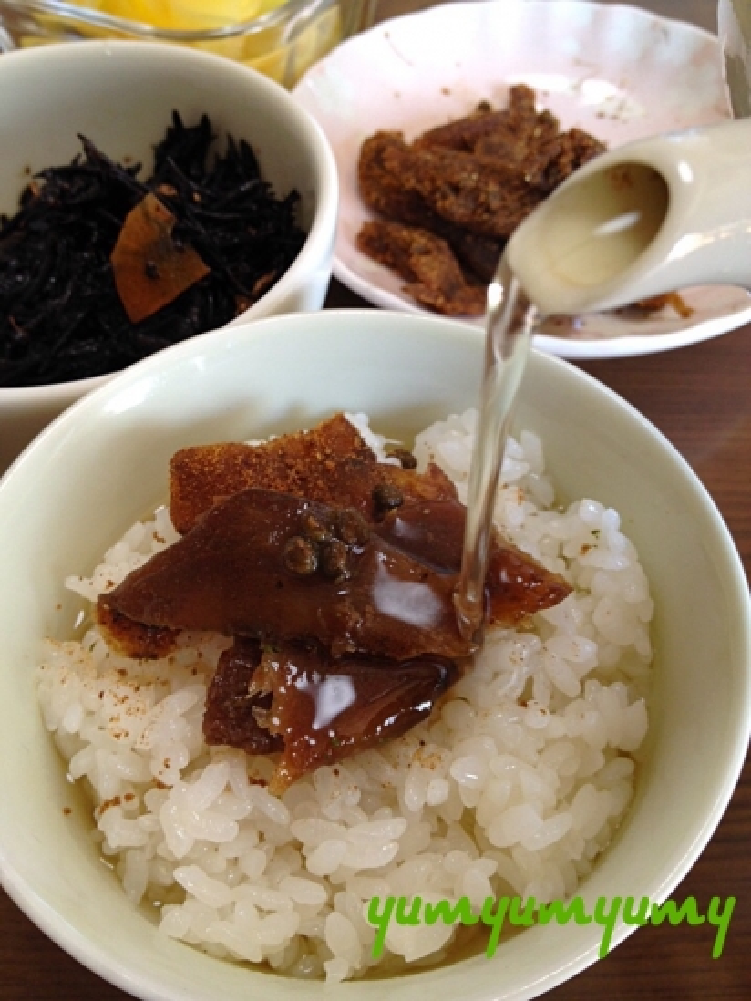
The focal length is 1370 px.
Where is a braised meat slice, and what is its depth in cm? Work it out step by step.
Location: (318, 702)
Opposite edges: (206, 712), (456, 679)
Size in pixels = √((456 − 206)² + (712 − 679)²) = 252 px
Physical size ≈ 4.0 cm
Distance from the camera = focal length × physical size / size in pixels = 1370 × 4.0 / 252 = 21.7 cm
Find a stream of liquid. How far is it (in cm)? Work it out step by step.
Location: (491, 438)
Opposite edges: (465, 635), (505, 263)
Size in pixels = √((505 − 465)² + (635 − 263)²) = 374 px
Physical size ≈ 5.5 cm
Distance from the camera = focal length × physical size / size in pixels = 1370 × 5.5 / 374 = 20.1 cm
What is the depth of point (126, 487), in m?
0.255
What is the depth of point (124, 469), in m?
0.251
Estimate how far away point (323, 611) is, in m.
0.217
